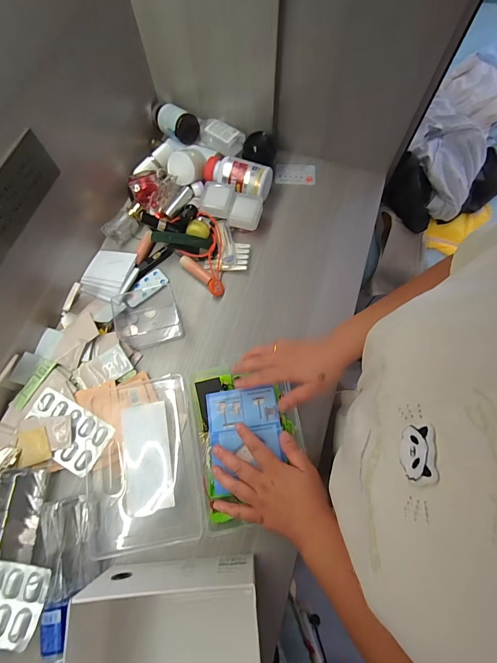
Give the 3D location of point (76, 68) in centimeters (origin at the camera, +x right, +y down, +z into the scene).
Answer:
(-29.1, -44.4, 54.9)

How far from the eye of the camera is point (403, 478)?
24.8cm

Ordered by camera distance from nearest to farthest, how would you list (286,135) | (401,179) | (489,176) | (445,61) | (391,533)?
(391,533) < (445,61) < (286,135) < (401,179) < (489,176)

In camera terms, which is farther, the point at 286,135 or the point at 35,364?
the point at 286,135

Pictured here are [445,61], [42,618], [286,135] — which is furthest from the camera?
[286,135]

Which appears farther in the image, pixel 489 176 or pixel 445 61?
pixel 489 176

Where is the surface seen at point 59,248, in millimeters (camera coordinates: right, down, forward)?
(-339, -149, 582)

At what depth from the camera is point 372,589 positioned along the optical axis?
236mm

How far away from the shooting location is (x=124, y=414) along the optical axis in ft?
1.672

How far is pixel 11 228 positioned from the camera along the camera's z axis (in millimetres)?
437

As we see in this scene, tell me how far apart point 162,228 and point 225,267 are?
0.137 meters

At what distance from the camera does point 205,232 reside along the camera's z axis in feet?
1.993

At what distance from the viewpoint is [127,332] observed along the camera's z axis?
1.900 feet

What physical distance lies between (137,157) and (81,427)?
0.566 m

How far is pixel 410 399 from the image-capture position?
0.254 meters

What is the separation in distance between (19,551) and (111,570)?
124 mm

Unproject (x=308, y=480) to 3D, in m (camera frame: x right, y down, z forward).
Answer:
(0.074, 0.183, 0.401)

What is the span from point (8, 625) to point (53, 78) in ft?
2.585

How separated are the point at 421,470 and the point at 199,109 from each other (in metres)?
0.750

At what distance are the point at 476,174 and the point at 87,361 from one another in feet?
3.401

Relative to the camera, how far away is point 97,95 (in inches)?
23.57

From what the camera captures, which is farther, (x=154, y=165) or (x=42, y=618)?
(x=154, y=165)

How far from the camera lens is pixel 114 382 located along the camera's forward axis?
533 millimetres
